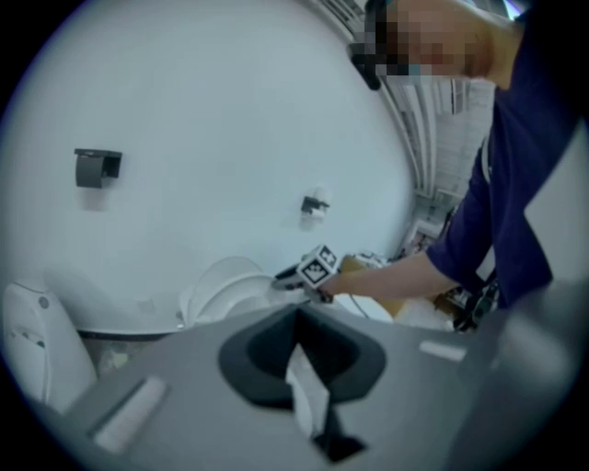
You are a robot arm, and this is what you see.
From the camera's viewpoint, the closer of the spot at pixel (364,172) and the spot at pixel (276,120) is the spot at pixel (276,120).
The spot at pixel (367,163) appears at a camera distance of 46 inches.
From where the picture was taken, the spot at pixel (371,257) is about 65 inches away.
